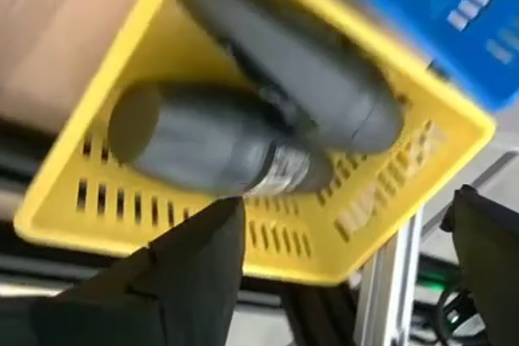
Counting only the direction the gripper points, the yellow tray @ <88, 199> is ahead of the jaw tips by 4.3 cm.
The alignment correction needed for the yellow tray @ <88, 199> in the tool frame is 9.0 cm to the left and 2.3 cm down.
